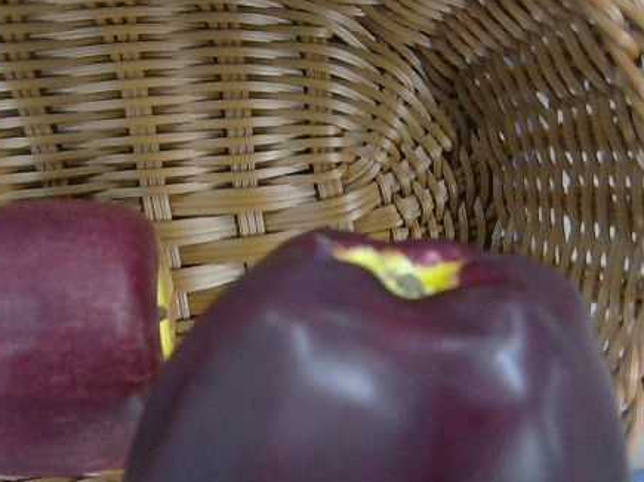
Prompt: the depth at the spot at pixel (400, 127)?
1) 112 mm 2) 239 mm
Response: 2)

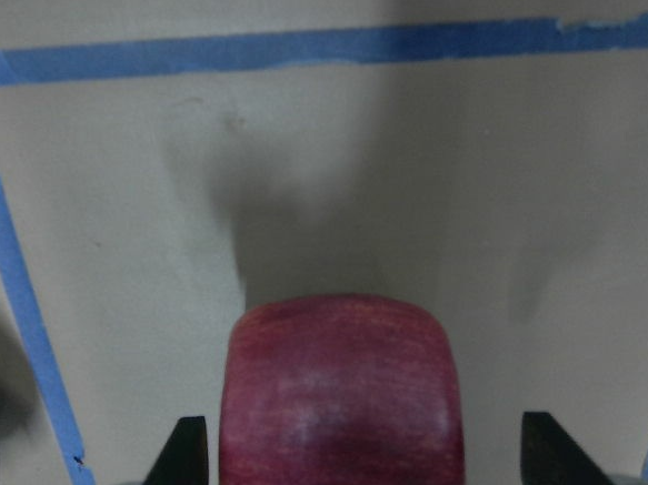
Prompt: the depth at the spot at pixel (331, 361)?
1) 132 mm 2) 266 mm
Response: 1)

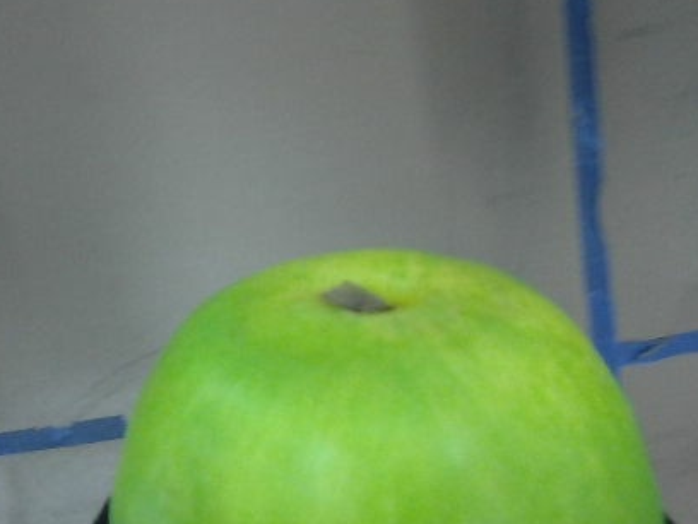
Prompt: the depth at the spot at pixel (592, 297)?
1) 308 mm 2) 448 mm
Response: 1)

